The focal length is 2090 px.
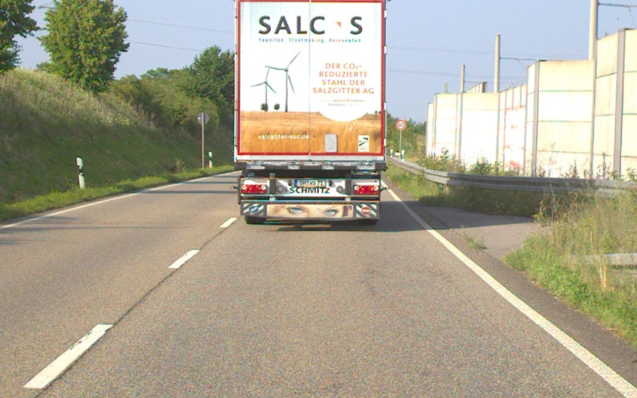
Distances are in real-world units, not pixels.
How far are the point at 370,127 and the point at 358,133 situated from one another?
0.83ft

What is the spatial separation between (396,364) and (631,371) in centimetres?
160

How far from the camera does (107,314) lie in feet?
59.0

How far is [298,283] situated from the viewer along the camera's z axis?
22.0 m

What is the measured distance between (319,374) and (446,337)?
9.35 ft

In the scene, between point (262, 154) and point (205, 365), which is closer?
point (205, 365)

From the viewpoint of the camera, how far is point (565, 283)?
21514 millimetres

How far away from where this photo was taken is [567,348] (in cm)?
1544

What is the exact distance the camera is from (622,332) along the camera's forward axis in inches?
655

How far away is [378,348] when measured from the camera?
15336 mm

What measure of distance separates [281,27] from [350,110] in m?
1.73

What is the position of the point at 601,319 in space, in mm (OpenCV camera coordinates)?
(2444, 1035, 18010)

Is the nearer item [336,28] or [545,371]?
[545,371]

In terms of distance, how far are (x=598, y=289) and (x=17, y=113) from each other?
173ft

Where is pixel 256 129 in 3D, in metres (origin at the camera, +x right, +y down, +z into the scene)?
(-1.00, -1.12, 33.75)

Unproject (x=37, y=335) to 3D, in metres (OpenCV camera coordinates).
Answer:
(-2.13, 1.03, 15.93)

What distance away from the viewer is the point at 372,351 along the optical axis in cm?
1508

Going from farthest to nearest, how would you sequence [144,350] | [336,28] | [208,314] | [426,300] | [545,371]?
[336,28] → [426,300] → [208,314] → [144,350] → [545,371]

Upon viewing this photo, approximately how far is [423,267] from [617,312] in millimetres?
7414

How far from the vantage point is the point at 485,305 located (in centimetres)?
1945

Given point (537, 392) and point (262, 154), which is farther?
point (262, 154)

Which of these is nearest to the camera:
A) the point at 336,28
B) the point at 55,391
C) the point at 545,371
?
the point at 55,391

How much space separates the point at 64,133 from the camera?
7581 cm
